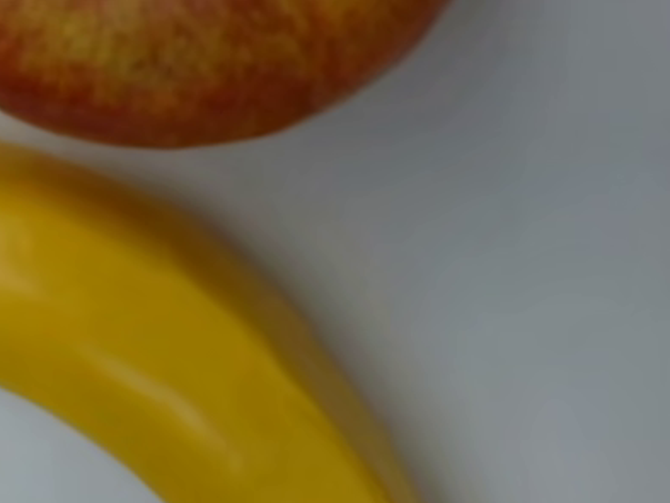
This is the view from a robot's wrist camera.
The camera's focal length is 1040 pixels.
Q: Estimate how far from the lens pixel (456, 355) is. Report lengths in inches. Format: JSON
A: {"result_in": 8.0}
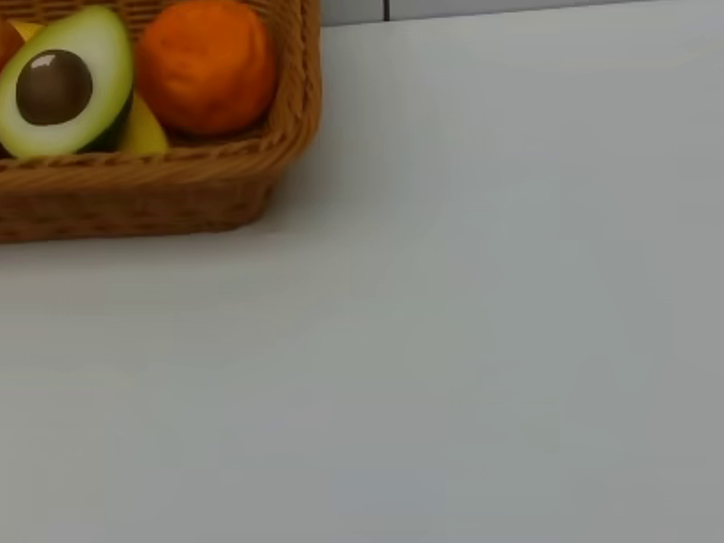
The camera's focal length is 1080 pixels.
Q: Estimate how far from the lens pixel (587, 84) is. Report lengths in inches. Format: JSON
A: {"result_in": 25.3}
